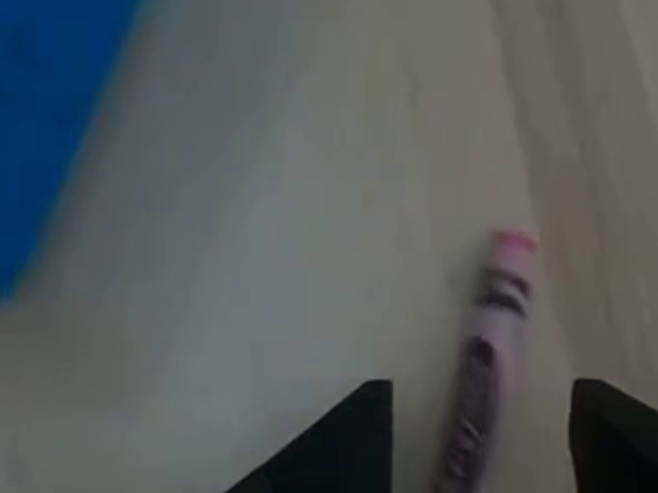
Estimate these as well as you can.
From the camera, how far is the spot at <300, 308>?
12.8 cm
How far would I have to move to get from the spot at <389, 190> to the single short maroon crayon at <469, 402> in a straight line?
4.1 cm
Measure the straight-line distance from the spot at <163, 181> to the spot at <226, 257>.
1.8 cm
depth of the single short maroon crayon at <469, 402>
12.0 cm
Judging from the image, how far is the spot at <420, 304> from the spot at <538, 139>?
3.9 cm
